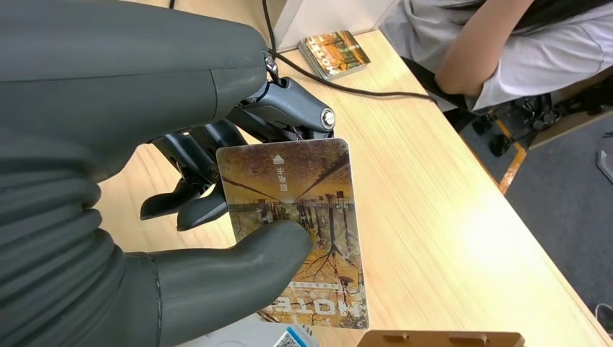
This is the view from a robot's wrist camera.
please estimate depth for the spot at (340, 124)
Approximately 13.5 in.

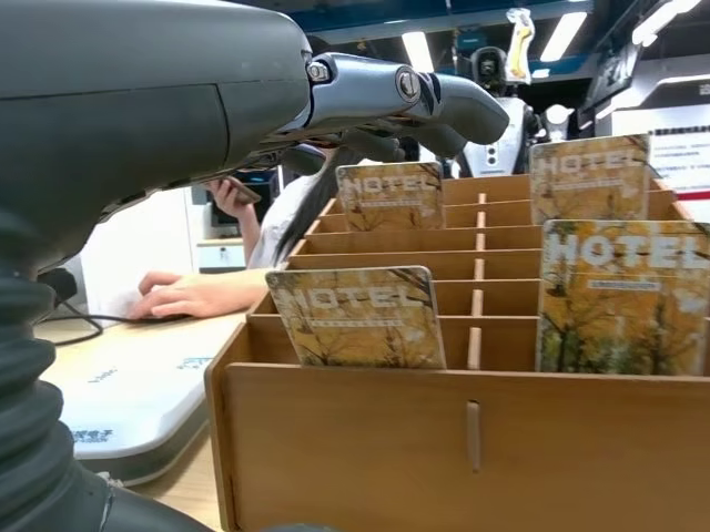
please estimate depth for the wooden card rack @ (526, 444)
Approximately 6.1 in.

